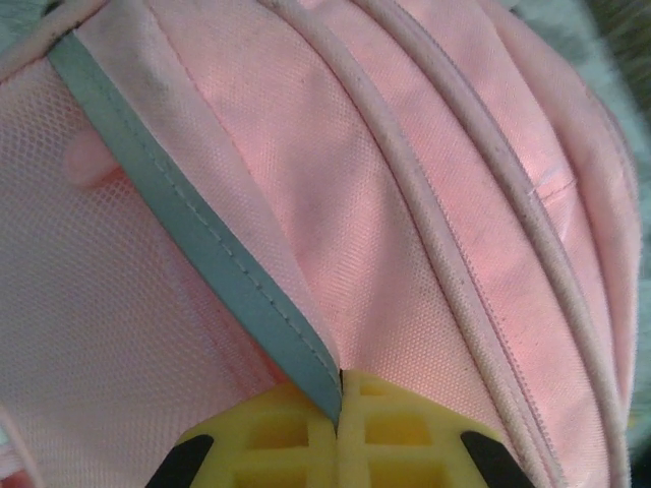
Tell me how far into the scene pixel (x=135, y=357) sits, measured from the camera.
~3.6 inches.
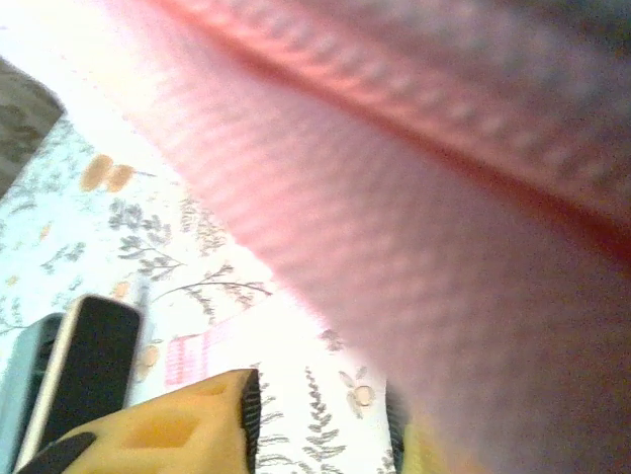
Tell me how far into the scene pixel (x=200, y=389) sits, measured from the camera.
~3.1 inches.
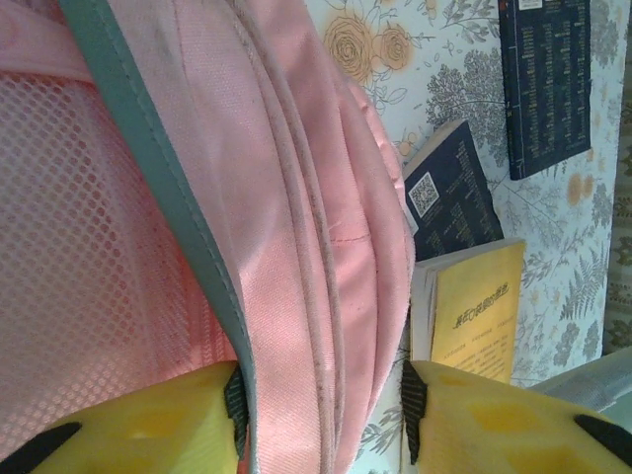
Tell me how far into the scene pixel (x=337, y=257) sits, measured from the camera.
~6.6 inches.
